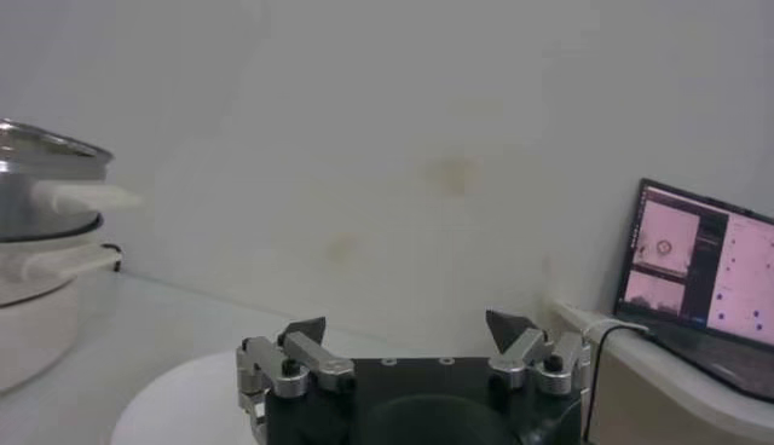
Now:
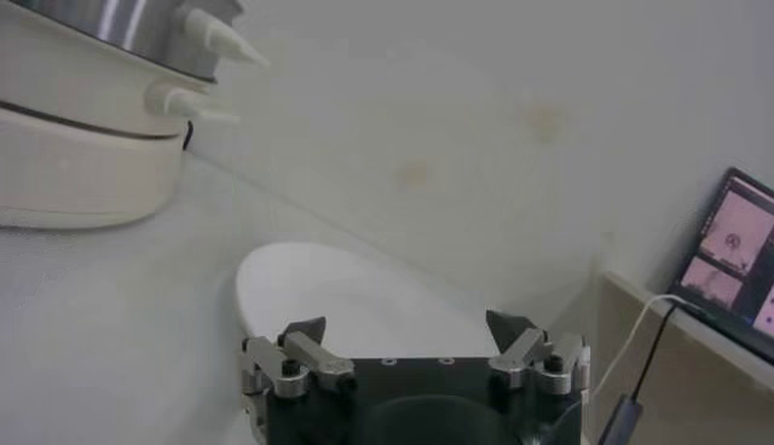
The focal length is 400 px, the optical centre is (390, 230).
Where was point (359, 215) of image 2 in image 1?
[298, 298]
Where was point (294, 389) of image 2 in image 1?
on the gripper
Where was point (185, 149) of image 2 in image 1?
[118, 270]
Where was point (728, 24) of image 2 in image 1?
[598, 55]
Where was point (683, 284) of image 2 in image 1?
[627, 300]
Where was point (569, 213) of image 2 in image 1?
[500, 253]
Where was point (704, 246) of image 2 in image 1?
[637, 258]
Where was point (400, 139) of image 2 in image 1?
[321, 219]
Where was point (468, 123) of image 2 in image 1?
[382, 191]
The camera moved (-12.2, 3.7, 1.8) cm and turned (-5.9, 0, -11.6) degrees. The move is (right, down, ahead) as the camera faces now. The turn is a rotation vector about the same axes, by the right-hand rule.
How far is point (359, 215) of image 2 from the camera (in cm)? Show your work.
Same point in image 1: (298, 298)
Lens distortion: small
With the camera's turn undone = (298, 298) rotated by (5.9, 0, 11.6) degrees = (291, 237)
Shift in x = 291 − 359 = -68 px
Pixels from centre = 291 − 390 = -99 px
Depth = (focal length × move right − pixels from centre × move ahead) ÷ shift = (400 × (-12.2) − (-99) × 1.8) ÷ (-68) = (-4880 − (-178.2)) ÷ (-68) = -4701.8 ÷ (-68) = 69.1 cm
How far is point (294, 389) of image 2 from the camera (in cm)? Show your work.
Same point in image 1: it moves with the camera, so can't triangulate
Depth ≈ 14.2 cm
